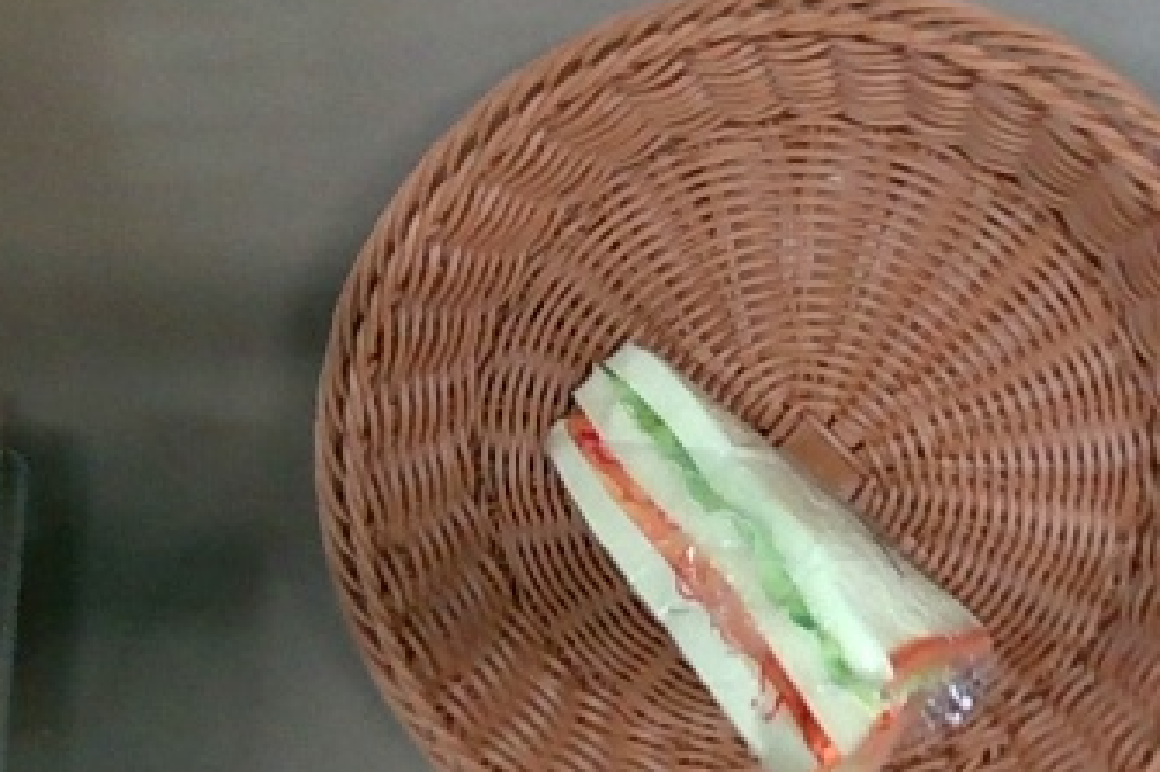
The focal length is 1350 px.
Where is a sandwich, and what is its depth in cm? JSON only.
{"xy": [825, 645], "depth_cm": 34.3}
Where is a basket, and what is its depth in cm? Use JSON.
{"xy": [877, 205], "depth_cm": 40.7}
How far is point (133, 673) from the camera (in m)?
0.487
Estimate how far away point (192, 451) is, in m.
0.461
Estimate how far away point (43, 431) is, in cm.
46.2
